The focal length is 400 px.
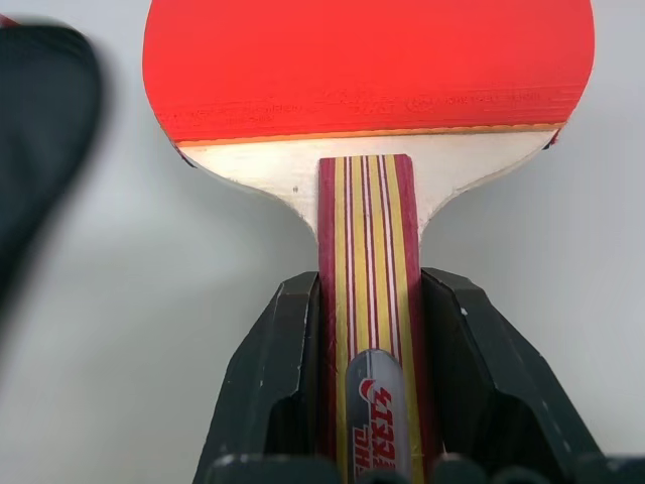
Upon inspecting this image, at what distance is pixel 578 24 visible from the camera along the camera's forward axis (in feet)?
0.36

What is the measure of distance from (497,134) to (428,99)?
0.02 m

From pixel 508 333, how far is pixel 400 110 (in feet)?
0.22

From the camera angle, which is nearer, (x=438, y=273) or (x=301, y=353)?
(x=301, y=353)

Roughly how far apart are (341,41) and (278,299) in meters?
0.08

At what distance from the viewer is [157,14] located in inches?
4.77

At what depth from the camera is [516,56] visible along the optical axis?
110 millimetres

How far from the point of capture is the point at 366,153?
4.18 inches

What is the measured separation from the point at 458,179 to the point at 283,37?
0.06 metres

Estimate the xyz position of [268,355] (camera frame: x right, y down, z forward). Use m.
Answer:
(-0.008, 0.018, 0.064)

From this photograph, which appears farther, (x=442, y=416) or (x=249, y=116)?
(x=249, y=116)

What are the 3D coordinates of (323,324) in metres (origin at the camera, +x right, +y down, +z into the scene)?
(0.001, 0.017, 0.083)

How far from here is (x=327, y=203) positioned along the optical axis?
0.10 metres

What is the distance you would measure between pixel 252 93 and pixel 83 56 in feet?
0.41

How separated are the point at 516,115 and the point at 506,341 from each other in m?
0.07

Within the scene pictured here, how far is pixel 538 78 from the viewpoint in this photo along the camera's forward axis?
0.11 m

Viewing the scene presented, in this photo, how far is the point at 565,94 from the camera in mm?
108

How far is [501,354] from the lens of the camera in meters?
0.06

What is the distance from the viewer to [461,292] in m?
0.07

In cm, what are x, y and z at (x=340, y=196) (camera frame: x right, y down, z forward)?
(0.6, -1.1, 9.7)
